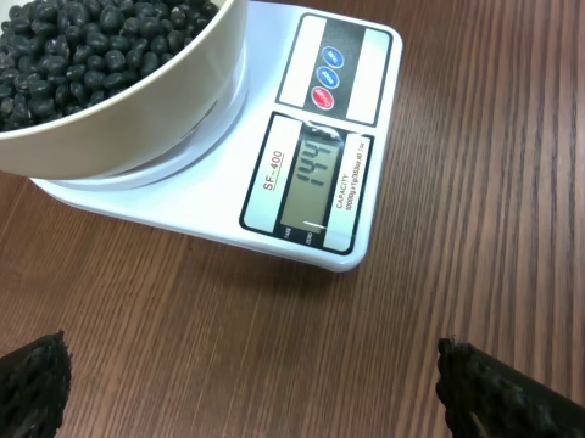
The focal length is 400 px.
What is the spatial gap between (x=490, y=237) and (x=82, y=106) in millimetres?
209

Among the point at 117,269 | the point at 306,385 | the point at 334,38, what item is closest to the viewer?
the point at 306,385

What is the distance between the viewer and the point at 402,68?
0.808 feet

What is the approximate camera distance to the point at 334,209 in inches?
7.75

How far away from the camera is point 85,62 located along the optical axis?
0.585 ft

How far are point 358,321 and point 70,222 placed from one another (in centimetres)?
16.8

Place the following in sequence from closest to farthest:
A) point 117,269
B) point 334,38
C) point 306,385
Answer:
point 306,385
point 117,269
point 334,38

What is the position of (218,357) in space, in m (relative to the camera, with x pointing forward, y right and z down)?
(0.190, -0.036, 0.067)

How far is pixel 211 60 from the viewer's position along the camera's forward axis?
5.59 inches

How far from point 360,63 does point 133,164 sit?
140mm

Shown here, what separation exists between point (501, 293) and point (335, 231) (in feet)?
0.282

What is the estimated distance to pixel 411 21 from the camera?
0.260 meters

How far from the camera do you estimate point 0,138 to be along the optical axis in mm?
114

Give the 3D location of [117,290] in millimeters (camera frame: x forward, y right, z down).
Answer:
(203, -93, 38)

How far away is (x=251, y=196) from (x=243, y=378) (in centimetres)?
8.8

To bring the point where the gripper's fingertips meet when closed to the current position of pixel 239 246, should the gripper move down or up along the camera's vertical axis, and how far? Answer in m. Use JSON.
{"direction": "up", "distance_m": 0.021}

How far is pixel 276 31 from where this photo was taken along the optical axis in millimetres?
231

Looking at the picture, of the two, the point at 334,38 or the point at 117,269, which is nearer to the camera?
the point at 117,269

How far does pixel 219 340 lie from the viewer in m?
0.193

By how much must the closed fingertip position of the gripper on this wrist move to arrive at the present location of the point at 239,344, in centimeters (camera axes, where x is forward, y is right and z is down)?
(9.7, -1.8, 2.8)

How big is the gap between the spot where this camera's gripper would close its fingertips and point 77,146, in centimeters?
9.5

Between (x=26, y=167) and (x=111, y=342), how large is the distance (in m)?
0.099

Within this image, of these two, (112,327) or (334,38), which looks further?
(334,38)

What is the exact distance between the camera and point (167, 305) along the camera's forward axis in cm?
20.0

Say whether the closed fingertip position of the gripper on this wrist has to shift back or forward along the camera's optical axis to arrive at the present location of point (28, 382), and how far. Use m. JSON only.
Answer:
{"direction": "back", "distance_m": 0.020}

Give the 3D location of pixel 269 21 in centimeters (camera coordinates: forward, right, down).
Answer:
(23.4, -1.4, -11.8)

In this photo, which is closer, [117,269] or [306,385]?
[306,385]
